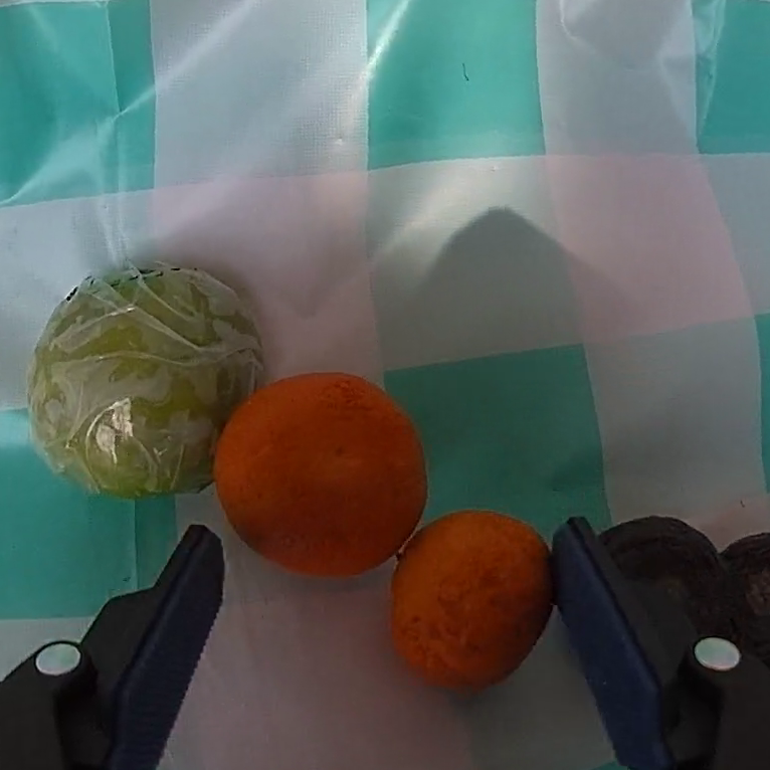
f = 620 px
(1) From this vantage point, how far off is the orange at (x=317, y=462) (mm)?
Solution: That's 117 mm.
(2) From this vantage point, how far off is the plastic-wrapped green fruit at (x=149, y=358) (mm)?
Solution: That's 123 mm.
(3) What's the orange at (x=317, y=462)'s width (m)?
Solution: Somewhere near 0.043 m.
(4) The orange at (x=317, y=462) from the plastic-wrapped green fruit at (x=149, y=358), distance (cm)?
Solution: They're about 4.2 cm apart.
